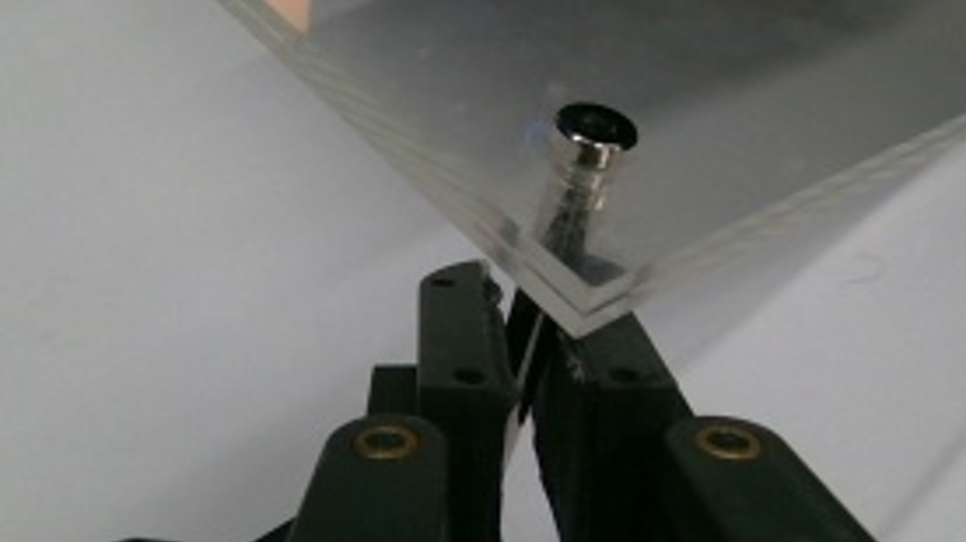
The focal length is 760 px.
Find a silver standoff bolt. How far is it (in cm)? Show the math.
Pixel: (593, 127)
Edge pixels: (544, 243), (605, 109)
Size in the image = sqrt((605 - 544)^2 + (243 - 109)^2) = 147 px
Physical size: about 1.9 cm
Depth = focal length * physical size / size in the image = 760 * 1.9 / 147 = 9.8 cm
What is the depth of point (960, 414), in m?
0.174
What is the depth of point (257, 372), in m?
0.162
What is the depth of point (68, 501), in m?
0.144
